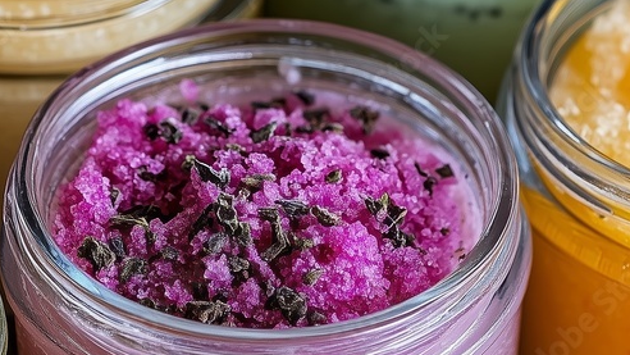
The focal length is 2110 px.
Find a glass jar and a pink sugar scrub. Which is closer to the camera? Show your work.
Glass jar: at (5, 35), depth ≈ 32.0 cm
Pink sugar scrub: at (261, 210), depth ≈ 28.6 cm
Compare the depths: 28.6 < 32.0
Answer: pink sugar scrub
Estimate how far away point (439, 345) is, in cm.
28.0
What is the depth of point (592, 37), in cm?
32.5
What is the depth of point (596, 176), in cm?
29.8
